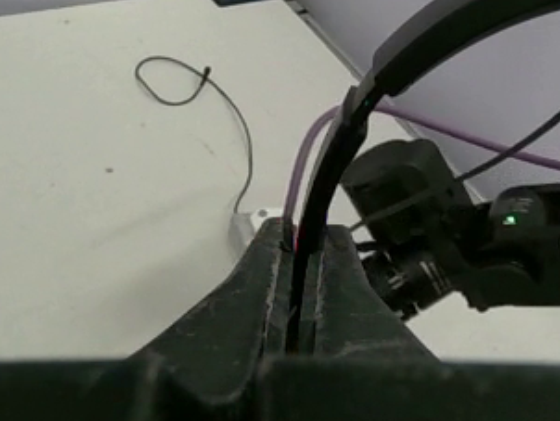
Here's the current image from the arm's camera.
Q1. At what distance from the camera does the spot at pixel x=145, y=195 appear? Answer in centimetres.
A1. 69.2 cm

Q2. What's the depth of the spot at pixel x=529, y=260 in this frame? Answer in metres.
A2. 0.465 m

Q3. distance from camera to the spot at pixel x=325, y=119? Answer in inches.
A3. 34.0 in

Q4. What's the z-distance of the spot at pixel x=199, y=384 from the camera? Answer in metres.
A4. 0.071 m

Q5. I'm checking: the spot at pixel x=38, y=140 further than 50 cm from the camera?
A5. yes

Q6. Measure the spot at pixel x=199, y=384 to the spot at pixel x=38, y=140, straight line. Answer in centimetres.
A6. 65.2 cm

